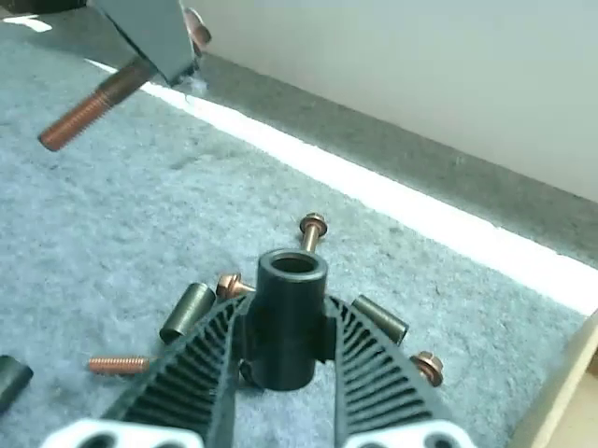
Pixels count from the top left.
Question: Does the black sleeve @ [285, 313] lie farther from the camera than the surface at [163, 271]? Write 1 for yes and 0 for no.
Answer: 0

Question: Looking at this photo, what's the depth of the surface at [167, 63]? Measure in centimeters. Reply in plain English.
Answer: Along the camera's viewing axis, the surface at [167, 63] is 13.6 centimeters out.

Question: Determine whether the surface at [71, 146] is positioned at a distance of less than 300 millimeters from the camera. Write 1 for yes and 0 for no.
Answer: 0

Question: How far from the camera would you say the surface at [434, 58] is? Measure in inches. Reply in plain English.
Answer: Measured from the camera, the surface at [434, 58] is 16.9 inches away.

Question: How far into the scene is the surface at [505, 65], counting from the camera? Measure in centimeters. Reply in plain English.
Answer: Measured from the camera, the surface at [505, 65] is 39.8 centimeters away.

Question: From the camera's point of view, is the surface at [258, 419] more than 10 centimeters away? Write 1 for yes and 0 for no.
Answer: 1

